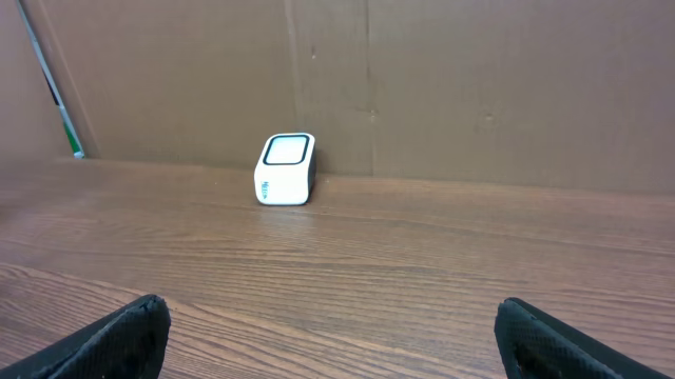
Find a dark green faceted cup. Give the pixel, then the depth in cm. dark green faceted cup not visible
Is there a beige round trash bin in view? no
